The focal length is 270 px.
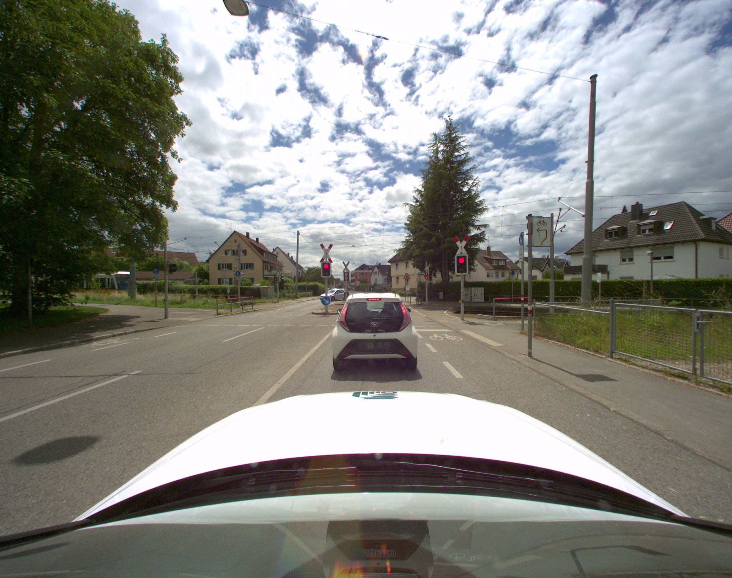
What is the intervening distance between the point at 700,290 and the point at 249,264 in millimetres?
59625

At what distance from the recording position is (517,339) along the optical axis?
7.95m

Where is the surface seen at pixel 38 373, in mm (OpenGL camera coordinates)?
(-6602, -1696, -5437)

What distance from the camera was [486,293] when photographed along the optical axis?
26096 millimetres

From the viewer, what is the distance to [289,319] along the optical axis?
46.6 feet

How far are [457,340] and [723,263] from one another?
39376 millimetres

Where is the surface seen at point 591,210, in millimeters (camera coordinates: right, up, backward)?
(8756, 3016, -10889)

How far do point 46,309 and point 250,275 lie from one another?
4262cm

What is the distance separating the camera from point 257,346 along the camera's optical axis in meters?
7.41

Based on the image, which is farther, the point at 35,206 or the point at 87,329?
the point at 87,329

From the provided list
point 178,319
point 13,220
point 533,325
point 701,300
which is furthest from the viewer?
point 701,300

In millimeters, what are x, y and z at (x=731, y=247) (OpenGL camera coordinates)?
(38036, 4148, -28945)

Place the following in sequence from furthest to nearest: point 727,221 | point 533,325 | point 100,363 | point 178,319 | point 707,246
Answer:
point 727,221 → point 707,246 → point 178,319 → point 533,325 → point 100,363

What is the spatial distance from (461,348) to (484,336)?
2206 mm

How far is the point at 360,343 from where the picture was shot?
494 cm

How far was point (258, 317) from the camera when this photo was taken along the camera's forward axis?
15.7 metres

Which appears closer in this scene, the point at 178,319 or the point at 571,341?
the point at 571,341

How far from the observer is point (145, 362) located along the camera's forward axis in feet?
19.6

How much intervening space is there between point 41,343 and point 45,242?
5.02 meters

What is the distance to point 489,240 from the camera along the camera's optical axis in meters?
25.6

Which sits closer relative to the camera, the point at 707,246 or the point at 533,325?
the point at 533,325

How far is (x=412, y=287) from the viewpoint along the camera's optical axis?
2019 inches

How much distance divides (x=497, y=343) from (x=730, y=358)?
4192 millimetres
